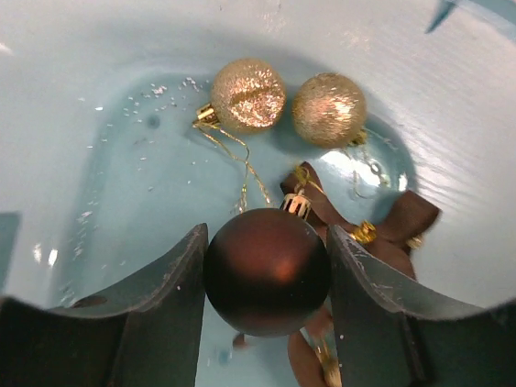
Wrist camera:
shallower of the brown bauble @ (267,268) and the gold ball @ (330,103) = brown bauble
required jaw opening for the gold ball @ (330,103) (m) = 0.036
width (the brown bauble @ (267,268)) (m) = 0.044
